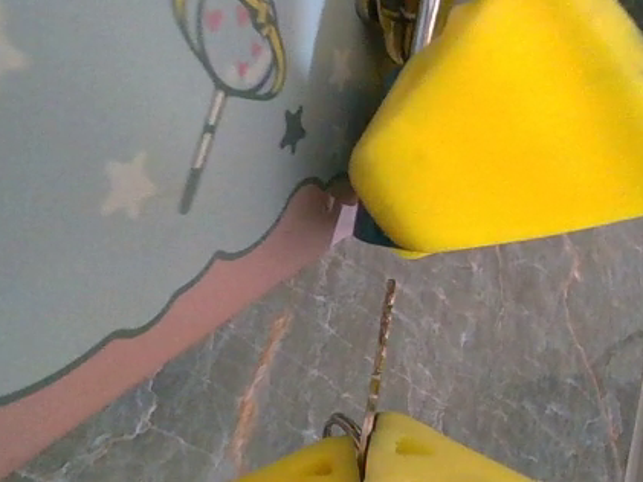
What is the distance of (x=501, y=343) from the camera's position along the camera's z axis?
0.29 metres

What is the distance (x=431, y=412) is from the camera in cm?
23.8

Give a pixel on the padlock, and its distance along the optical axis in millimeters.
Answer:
(364, 228), 83 millimeters

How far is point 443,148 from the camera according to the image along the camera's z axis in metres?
0.07

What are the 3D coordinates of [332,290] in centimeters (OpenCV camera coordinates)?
(0.4, 1.9, 23.1)

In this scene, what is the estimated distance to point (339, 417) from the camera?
19.4 centimetres

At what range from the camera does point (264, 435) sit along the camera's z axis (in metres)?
0.19

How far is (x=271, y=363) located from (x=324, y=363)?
2.3 centimetres

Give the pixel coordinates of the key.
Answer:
(382, 339)

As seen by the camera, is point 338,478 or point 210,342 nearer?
point 338,478

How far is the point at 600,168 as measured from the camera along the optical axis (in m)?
0.06

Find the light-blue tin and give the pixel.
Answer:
(57,138)

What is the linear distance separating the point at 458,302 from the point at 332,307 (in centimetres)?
7.8

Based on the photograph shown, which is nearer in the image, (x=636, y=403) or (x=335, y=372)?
(x=335, y=372)

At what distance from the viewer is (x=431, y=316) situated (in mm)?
261

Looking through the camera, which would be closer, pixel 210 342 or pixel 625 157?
pixel 625 157

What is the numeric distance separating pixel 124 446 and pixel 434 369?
0.13 meters

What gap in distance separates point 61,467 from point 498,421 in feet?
0.59

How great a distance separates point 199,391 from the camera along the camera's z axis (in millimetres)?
181

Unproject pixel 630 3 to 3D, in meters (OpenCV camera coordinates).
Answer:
(0.033, -0.025, 0.061)
